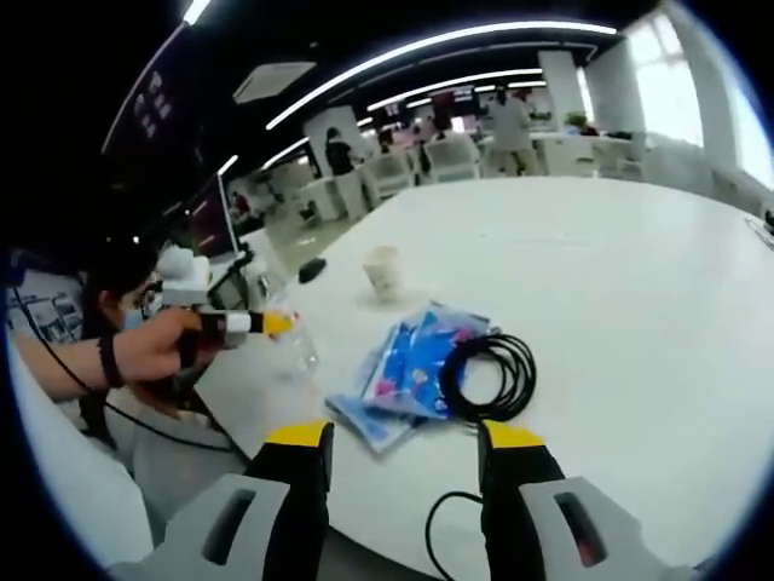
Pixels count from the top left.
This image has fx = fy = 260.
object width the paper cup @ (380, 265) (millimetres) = 53
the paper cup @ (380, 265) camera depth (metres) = 0.409
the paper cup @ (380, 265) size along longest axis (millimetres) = 98
